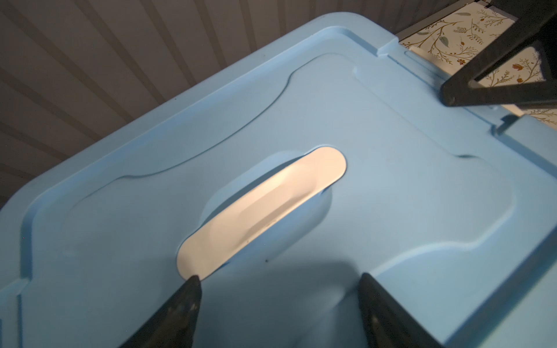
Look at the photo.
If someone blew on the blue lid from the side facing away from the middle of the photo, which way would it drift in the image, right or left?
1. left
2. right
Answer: 1.
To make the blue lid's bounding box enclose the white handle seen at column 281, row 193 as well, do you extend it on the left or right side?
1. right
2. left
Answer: 2.
